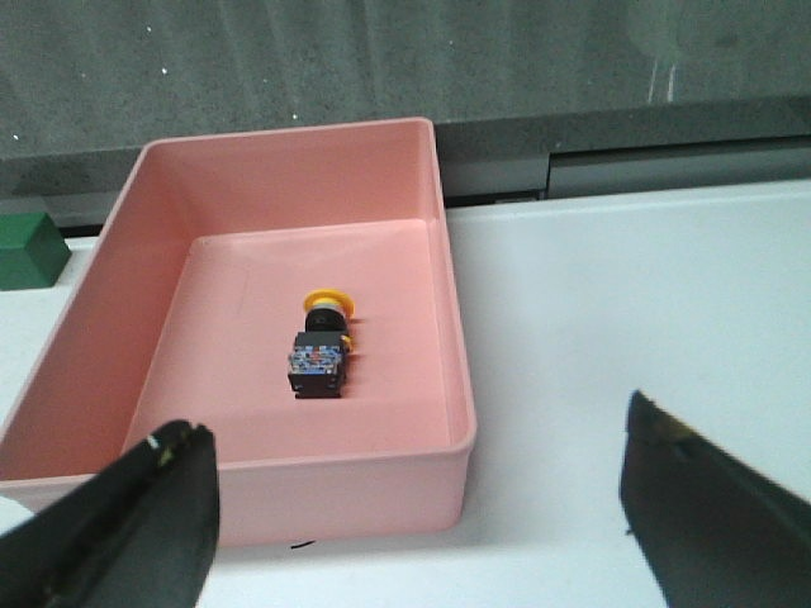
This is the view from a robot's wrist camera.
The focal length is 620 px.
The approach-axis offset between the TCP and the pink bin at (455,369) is 0.22 m.
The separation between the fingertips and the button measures 0.33 m.
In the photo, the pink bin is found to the right of the gripper.
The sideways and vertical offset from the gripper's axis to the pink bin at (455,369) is 0.03 m right and 0.10 m down.
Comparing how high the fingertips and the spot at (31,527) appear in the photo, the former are higher.
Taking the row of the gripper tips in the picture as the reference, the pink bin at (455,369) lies above it.
